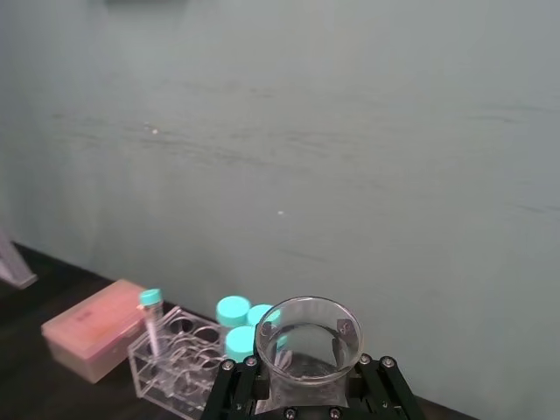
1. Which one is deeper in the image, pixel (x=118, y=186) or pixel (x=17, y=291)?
Pixel (x=118, y=186).
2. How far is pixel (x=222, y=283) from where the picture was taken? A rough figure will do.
~86 centimeters.
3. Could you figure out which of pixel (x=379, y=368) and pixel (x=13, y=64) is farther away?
Pixel (x=13, y=64).
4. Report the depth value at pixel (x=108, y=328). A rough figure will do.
~41 centimeters.
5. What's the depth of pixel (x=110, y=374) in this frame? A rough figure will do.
~41 centimeters.
